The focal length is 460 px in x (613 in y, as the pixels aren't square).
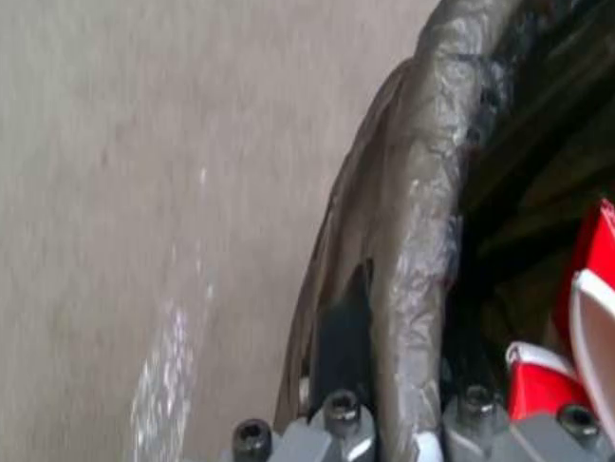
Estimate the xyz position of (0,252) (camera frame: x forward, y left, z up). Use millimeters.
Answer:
(431, 273, -15)

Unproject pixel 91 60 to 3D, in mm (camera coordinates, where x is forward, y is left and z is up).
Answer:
(504, 221, 131)

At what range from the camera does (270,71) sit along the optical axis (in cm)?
51.6

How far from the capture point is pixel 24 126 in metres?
0.472

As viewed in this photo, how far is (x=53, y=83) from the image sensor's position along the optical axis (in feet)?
1.614

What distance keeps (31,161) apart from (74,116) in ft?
0.167

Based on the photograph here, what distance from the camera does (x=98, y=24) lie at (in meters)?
0.521

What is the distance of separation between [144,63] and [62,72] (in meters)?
0.080

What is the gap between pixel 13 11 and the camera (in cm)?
52.0

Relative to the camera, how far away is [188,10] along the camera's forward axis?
53.6 cm

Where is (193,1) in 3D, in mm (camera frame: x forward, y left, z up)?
(541, 126, 191)

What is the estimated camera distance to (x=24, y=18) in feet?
1.700

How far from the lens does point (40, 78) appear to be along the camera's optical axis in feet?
1.616

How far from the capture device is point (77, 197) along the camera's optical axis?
1.486 ft
